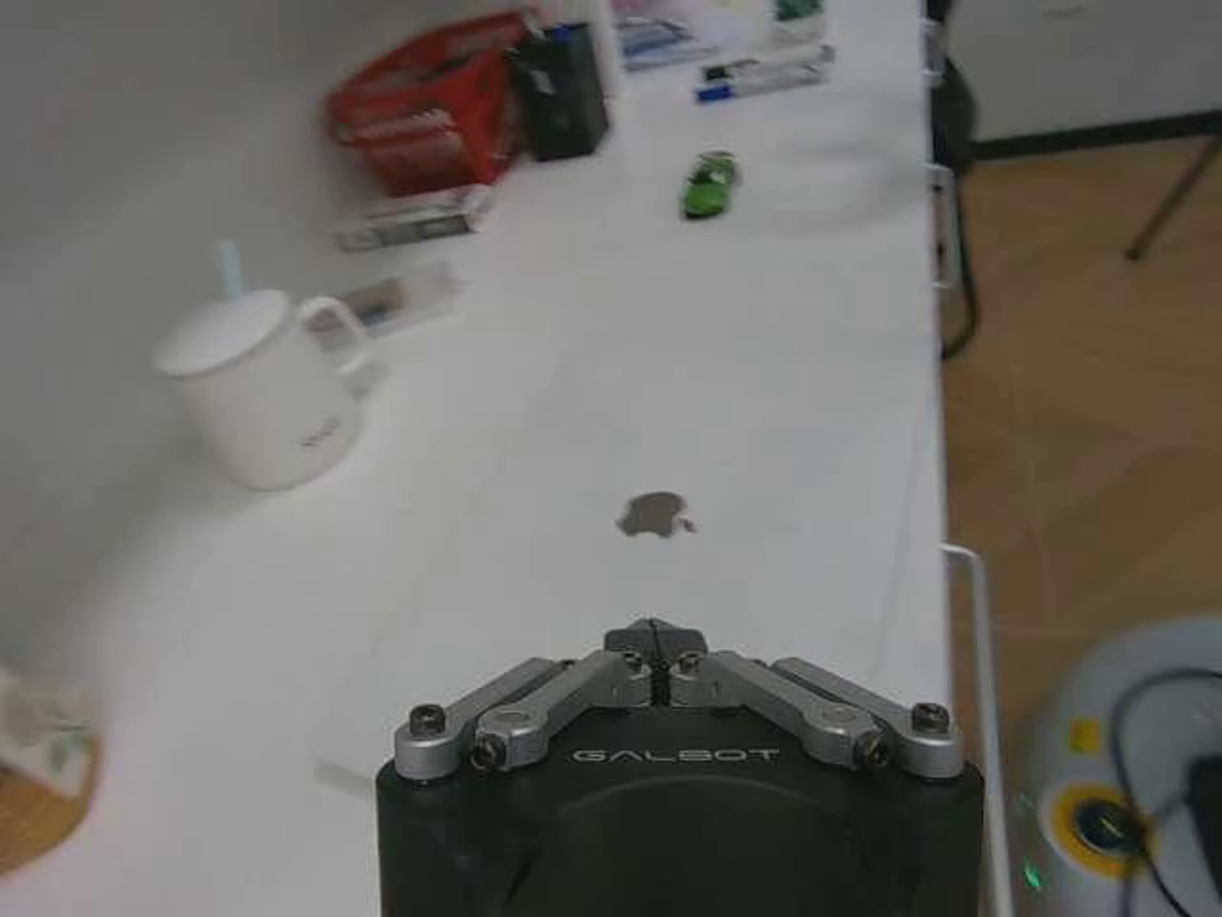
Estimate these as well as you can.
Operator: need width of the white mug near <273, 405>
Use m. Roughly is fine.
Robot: approx. 0.12 m
